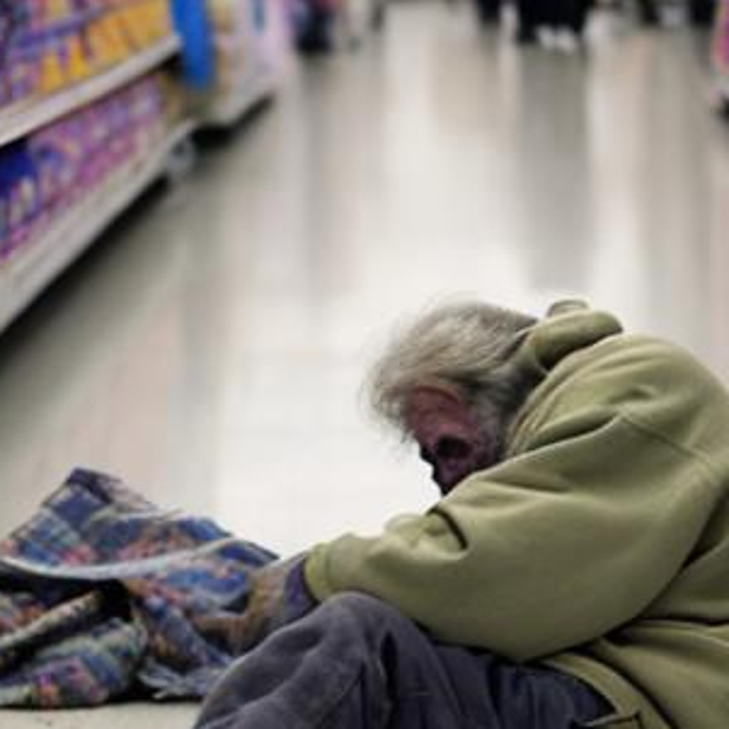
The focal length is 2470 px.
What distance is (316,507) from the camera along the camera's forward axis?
4.13m

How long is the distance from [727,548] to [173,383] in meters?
3.05

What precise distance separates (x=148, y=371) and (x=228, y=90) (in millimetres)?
5537

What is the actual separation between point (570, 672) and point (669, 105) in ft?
31.9

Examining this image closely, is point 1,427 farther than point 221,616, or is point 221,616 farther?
point 1,427

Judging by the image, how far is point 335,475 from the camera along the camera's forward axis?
4.35 meters

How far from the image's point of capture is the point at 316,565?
2358mm

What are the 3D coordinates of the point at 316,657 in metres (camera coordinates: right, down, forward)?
(-0.04, 0.26, 2.20)

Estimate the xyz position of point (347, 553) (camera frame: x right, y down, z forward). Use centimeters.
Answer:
(-2, 18, 233)

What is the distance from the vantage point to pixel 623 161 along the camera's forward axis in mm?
9349

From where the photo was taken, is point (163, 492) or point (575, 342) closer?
point (575, 342)

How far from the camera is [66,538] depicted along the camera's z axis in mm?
3391

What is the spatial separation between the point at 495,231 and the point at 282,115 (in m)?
4.79

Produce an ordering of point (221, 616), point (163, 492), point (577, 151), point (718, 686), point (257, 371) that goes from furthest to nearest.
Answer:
point (577, 151)
point (257, 371)
point (163, 492)
point (221, 616)
point (718, 686)

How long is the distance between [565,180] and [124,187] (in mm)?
1769

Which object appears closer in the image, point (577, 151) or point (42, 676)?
point (42, 676)

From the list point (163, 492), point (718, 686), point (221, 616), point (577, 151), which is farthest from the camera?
point (577, 151)

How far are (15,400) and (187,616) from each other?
2.09 metres

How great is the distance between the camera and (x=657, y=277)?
21.4 feet

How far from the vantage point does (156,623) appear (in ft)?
10.4

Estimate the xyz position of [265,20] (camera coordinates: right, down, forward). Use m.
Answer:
(-0.51, -1.76, 12.65)

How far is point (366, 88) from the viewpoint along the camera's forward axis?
13724 mm

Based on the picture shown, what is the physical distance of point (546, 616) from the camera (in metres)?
2.30
